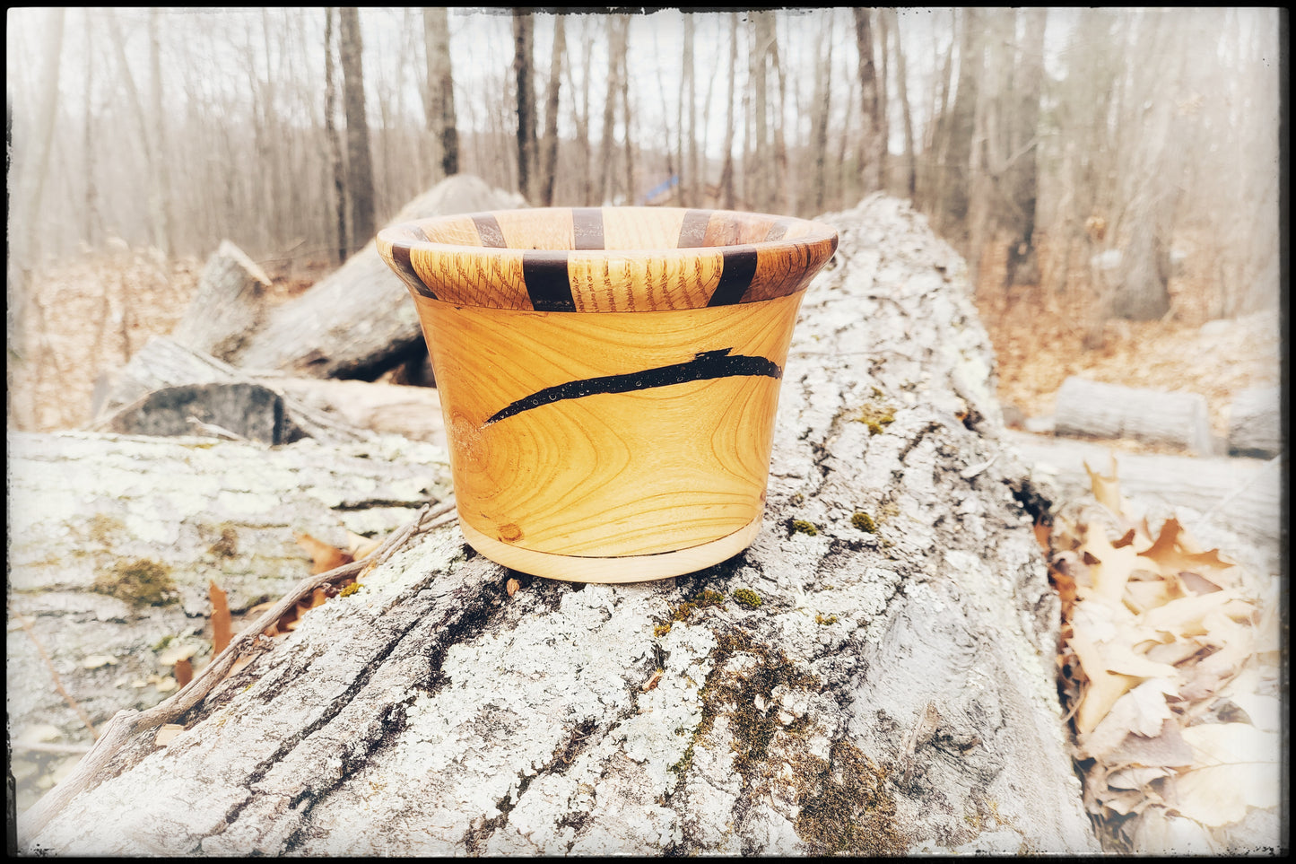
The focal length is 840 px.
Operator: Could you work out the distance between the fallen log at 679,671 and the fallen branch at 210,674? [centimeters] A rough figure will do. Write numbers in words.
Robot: Seventeen centimetres.
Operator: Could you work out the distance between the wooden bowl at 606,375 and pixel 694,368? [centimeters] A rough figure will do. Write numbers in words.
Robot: Three centimetres.
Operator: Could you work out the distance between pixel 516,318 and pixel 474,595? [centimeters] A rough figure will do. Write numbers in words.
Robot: Eleven centimetres.
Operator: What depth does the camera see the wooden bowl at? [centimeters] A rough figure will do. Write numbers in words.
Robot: Twenty-eight centimetres.
